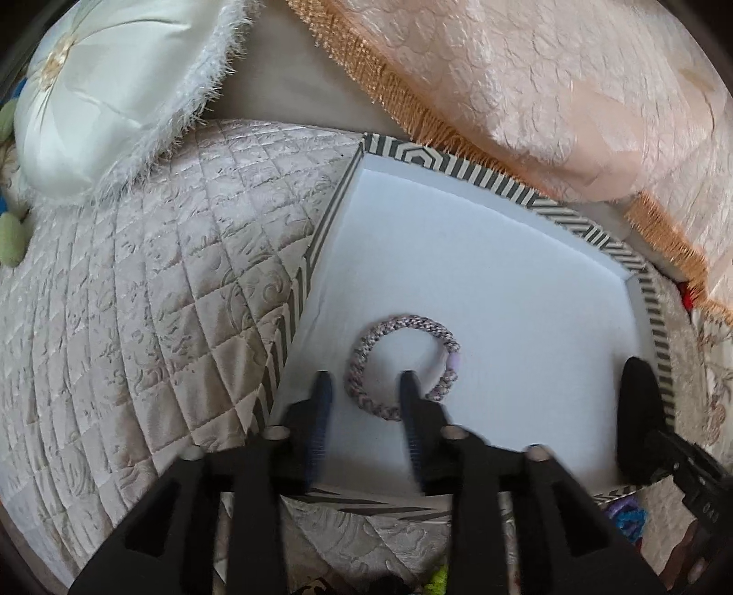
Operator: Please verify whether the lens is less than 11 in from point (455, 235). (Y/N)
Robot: Y
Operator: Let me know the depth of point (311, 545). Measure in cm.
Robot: 10.0 cm or so.
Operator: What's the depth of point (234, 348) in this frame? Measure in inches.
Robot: 5.7 in, roughly.
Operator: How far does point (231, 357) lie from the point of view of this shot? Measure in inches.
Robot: It's 5.6 in away.
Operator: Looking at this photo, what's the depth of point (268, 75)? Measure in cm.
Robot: It's about 23.2 cm away.
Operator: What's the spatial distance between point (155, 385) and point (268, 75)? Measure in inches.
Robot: Around 13.2 in.
